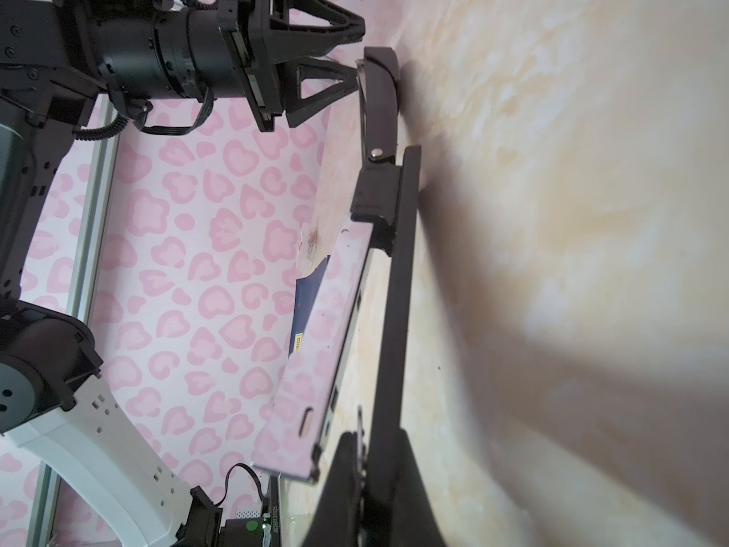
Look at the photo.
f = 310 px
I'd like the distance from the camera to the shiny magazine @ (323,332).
3.9 in
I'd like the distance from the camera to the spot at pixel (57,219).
23.3 in
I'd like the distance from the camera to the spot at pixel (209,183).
26.1 in
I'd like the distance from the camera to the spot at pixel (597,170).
3.1 in
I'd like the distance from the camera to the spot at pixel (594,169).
3.1 in
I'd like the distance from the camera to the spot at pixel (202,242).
26.2 in
